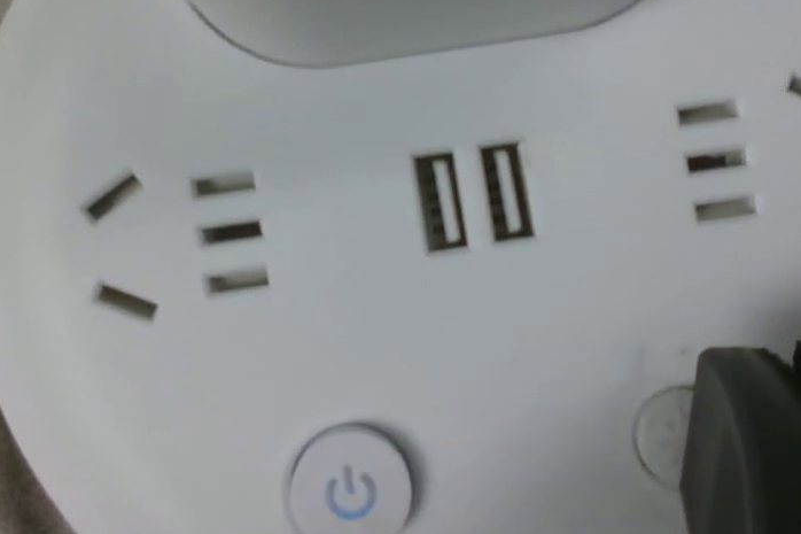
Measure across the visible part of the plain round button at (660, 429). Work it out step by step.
Physical span ≈ 1.1 cm
Opposite edges: (653, 478), (666, 388)
Span in pixels = √((666 - 653)² + (478 - 388)²) = 91 px
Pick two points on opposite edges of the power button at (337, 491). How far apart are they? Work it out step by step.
Physical span ≈ 1.5 cm
Opposite edges: (289, 491), (413, 491)
Span in pixels = 413 - 289 = 124 px
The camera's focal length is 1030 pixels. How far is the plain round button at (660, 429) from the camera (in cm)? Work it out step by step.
Depth = focal length × physical span / span in pixels = 1030 × 1.1 / 91 = 12.5 cm
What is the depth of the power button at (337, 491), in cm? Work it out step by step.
Depth = focal length × physical span / span in pixels = 1030 × 1.5 / 124 = 12.5 cm
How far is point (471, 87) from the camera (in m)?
0.14
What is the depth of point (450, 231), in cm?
13.3
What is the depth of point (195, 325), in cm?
13.1
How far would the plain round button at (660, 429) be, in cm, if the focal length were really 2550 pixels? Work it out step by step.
Depth = focal length × physical span / span in pixels = 2550 × 1.1 / 91 = 30.8 cm
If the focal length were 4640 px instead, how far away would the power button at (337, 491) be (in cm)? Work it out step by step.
Depth = focal length × physical span / span in pixels = 4640 × 1.5 / 124 = 56.1 cm
